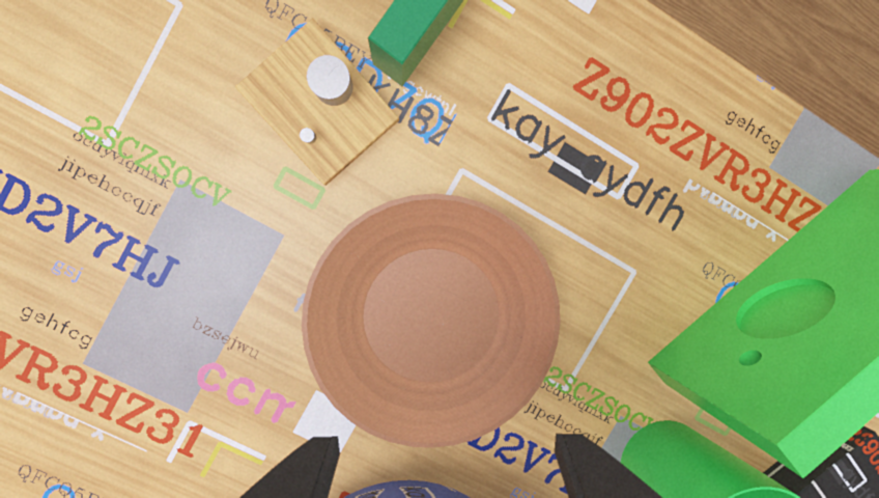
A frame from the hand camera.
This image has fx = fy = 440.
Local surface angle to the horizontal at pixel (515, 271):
33°
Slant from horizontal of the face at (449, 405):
33°
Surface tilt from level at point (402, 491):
72°
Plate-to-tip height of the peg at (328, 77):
2 centimeters
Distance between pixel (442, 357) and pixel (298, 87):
18 centimeters
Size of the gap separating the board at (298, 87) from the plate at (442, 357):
3 centimeters
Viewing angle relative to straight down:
7°
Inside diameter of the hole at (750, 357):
1 centimeter
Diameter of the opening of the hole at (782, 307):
5 centimeters
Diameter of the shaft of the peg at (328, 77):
2 centimeters
